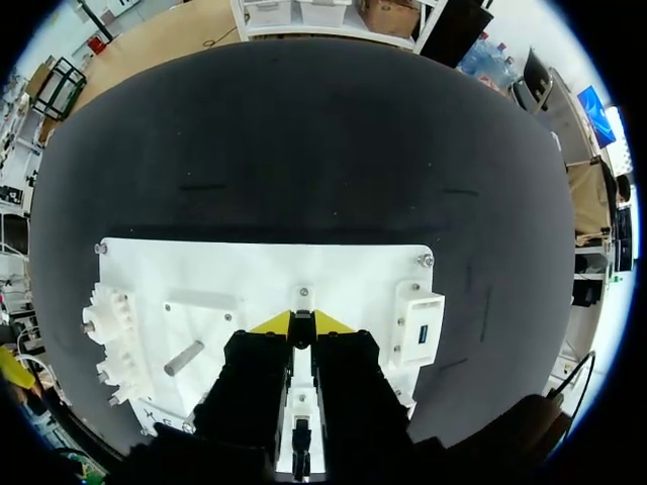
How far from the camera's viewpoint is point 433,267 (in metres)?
0.141

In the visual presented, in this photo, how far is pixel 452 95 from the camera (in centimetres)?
15.6

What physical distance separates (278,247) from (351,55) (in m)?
0.200

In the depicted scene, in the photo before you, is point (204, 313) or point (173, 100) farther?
point (173, 100)

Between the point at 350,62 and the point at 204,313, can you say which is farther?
the point at 350,62

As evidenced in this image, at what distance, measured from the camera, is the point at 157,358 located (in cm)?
12.4

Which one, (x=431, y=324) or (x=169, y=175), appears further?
(x=169, y=175)

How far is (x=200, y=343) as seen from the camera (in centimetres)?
12.3

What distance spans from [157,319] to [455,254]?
24.3 centimetres

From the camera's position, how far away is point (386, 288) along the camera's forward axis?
0.440 ft

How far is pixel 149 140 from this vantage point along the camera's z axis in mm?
143

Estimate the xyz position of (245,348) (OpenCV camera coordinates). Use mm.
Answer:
(-26, 44, 72)

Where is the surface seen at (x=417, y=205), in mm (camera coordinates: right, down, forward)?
(78, -23, 144)

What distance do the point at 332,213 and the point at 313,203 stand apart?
0.014 meters

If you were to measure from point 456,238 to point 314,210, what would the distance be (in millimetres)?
115

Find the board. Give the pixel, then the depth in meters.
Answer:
(202, 268), 0.133 meters

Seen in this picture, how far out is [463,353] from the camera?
136 mm

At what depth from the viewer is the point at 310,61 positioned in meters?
0.153
